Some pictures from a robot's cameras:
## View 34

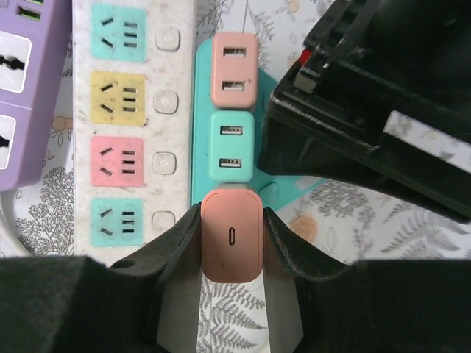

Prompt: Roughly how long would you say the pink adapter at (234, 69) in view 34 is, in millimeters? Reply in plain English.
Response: I'd guess 40 millimetres.

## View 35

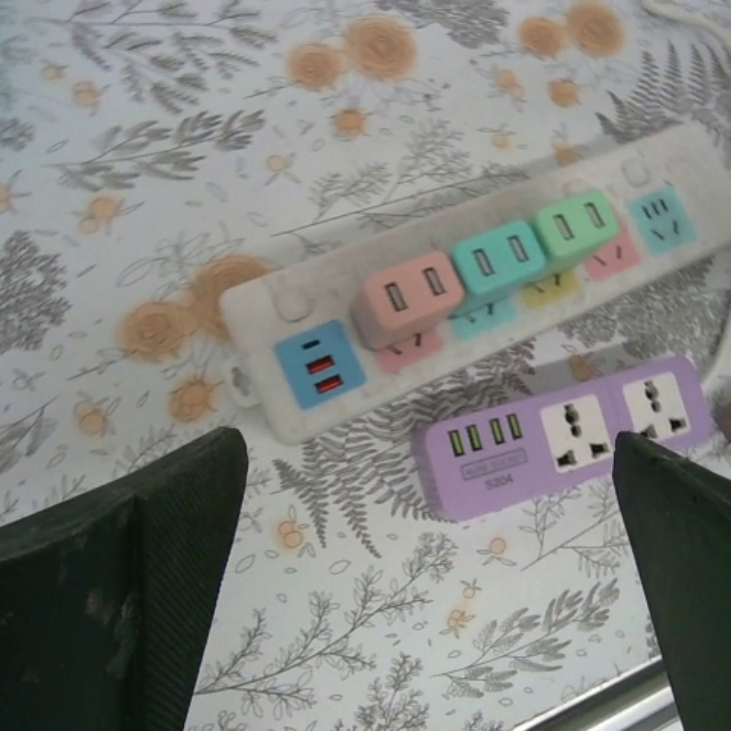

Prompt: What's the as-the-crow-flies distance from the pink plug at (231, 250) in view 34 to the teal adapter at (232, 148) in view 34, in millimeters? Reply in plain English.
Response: Looks like 58 millimetres.

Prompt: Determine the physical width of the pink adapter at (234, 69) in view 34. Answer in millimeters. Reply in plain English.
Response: I'd say 25 millimetres.

